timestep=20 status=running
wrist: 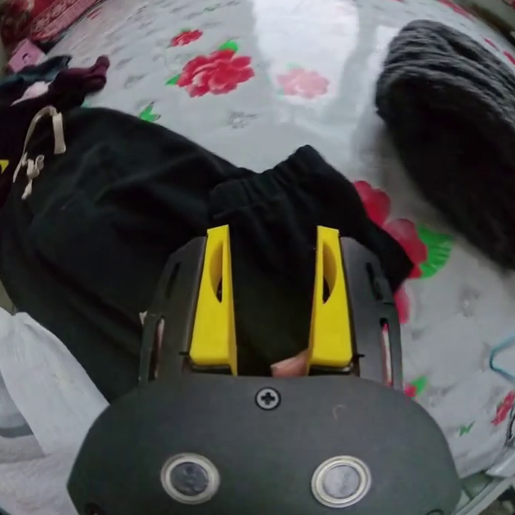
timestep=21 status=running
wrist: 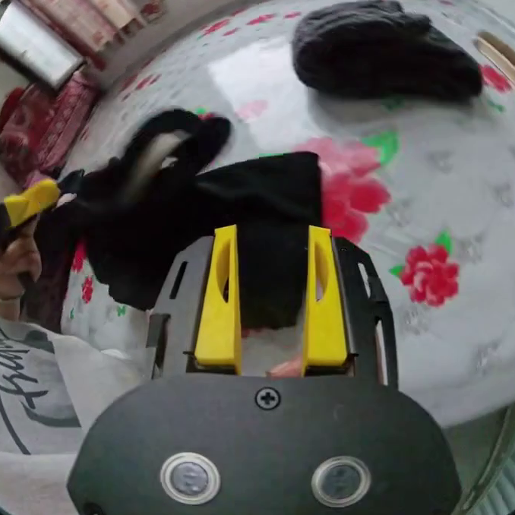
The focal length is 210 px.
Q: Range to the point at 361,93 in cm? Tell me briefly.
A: 31.8 cm, roughly.
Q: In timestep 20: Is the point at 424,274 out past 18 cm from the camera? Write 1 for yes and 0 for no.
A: 1
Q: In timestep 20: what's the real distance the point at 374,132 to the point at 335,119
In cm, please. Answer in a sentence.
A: It's about 6.5 cm.
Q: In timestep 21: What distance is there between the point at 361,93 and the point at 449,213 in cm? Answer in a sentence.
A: My estimate is 29.4 cm.
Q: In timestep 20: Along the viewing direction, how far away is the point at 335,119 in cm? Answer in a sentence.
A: The camera is 26.5 cm from the point at 335,119.
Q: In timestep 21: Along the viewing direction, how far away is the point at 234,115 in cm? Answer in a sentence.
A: The depth is 45.6 cm.
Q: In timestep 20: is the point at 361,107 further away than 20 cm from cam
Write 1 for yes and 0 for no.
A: 1
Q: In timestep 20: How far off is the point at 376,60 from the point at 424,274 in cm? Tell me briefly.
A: Straight line: 41.8 cm.
